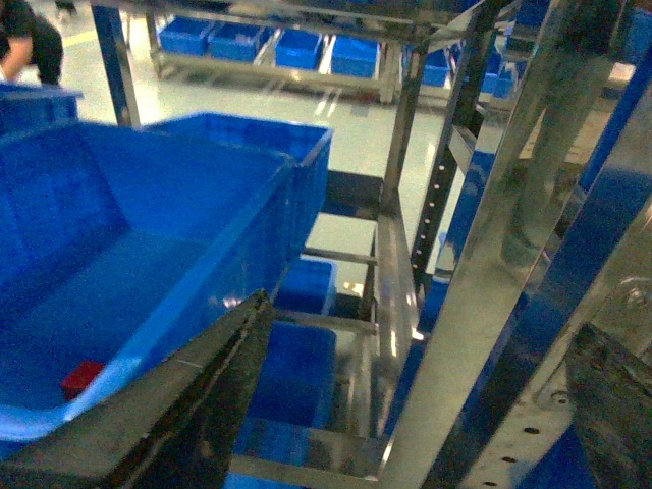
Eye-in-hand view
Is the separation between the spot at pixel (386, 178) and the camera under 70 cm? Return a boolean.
False
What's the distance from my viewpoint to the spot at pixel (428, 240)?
90.2 cm
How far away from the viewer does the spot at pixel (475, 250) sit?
19.4 cm
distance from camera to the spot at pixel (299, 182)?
58.4 cm
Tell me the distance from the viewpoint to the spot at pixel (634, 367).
7.8 cm
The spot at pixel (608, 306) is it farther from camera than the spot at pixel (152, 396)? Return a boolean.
True
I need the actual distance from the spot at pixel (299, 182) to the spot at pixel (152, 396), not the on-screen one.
53.3 cm
